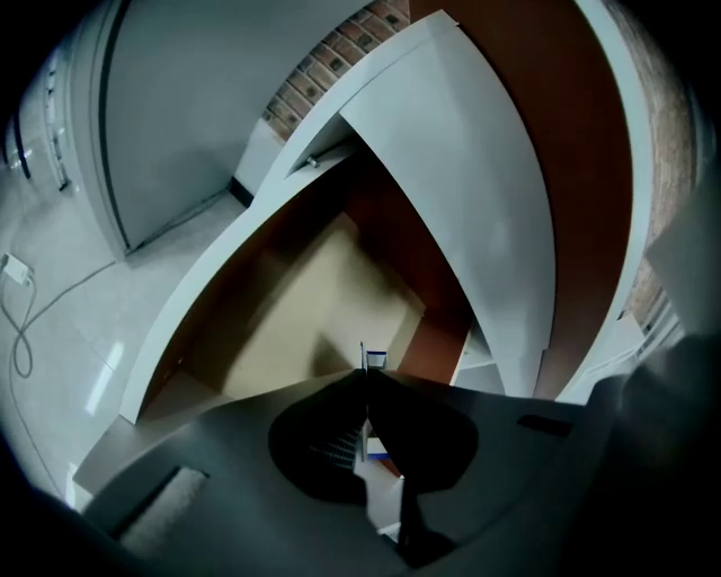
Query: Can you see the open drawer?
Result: Yep
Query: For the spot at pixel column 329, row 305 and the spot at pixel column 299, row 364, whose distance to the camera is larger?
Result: spot at pixel column 329, row 305
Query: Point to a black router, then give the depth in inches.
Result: Not found
